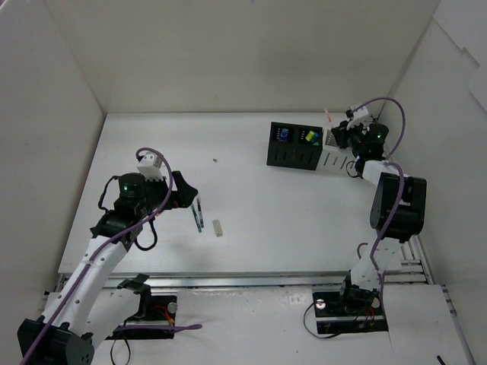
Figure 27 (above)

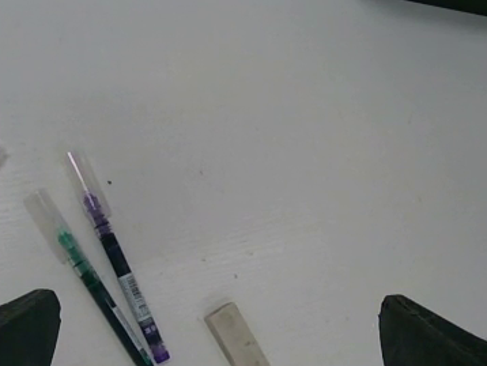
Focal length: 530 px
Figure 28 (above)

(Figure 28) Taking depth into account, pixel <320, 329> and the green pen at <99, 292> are 15.8cm apart.
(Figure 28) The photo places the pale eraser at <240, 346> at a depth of 33.2cm.
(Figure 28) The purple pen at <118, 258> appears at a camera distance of 31.9cm.
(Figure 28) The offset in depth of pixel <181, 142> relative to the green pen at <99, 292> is 5.9cm.
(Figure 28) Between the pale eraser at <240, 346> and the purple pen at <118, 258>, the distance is 9.4cm.
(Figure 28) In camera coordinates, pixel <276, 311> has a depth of 36.0cm.
